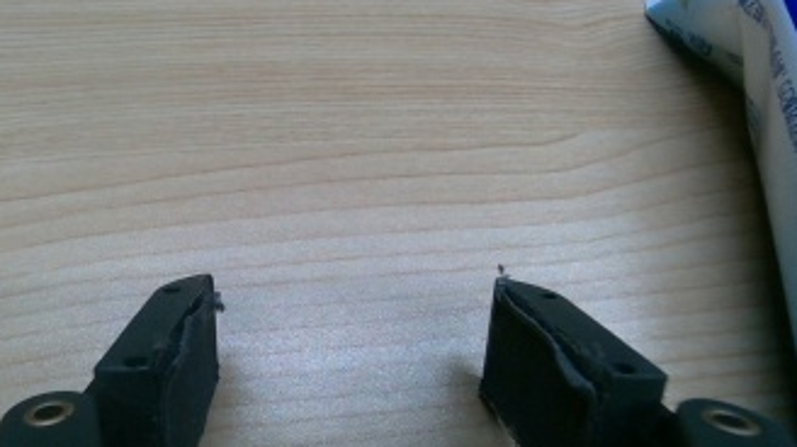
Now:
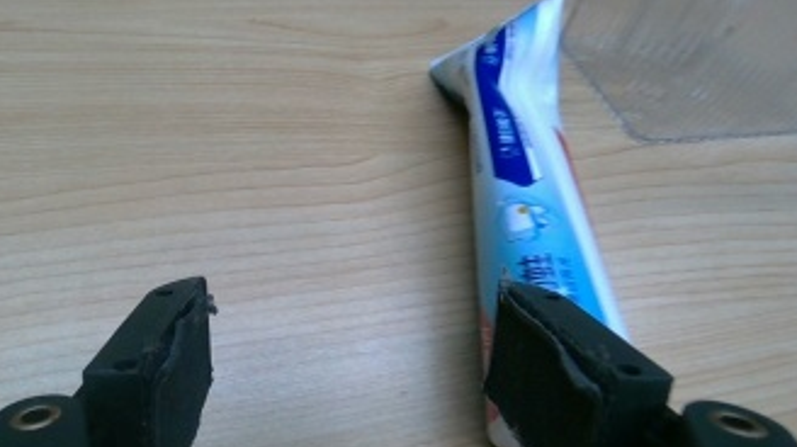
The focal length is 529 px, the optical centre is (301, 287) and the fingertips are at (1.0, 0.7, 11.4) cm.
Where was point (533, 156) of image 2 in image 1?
out of view
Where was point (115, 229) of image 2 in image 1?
[234, 230]
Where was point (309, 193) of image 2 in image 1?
[494, 184]
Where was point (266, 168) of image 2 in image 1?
[431, 148]
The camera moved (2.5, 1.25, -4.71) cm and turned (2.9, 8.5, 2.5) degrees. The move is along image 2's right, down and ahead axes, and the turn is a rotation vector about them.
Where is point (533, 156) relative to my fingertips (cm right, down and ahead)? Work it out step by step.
In image 1: out of view, so can't triangulate
Depth by eye ≈ 15.6 cm
Right of the camera = (x − centre x) × depth ÷ focal length = (533 − 301) × 15.6 ÷ 529 = 6.8 cm
Down from the camera = (y − centre y) × depth ÷ focal length = (156 − 287) × 15.6 ÷ 529 = -3.9 cm
Offset = (right, down, depth) − fingertips = (6.8, -3.9, 15.6) − (1.0, 0.7, 11.4) = (5.8, -4.6, 4.2) cm
Would closing now pinch that exact spot? no
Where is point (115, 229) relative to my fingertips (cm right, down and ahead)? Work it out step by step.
In image 1: (234, 230)
Lens distortion: small
With the camera's turn undone = (234, 230) rotated by (-2.9, -8.5, -2.5) degrees = (151, 260)
Parallax in x = 151 − 115 = 36 px
Pixels from centre = 151 − 301 = -150 px
Depth = (focal length × move right − pixels from centre × move ahead) ÷ parallax = (529 × 2.5 − (-150) × (-4.71)) ÷ 36 = (1322.5 − 706.5) ÷ 36 = 616 ÷ 36 = 17.1 cm
Right of the camera = (x − centre x) × depth ÷ focal length = (115 − 301) × 17.1 ÷ 529 = -6.0 cm
Down from the camera = (y − centre y) × depth ÷ focal length = (229 − 287) × 17.1 ÷ 529 = -1.9 cm
Offset = (right, down, depth) − fingertips = (-6.0, -1.9, 17.1) − (1.0, 0.7, 11.4) = (-7.0, -2.6, 5.7) cm
Would closing now pinch that exact spot? no
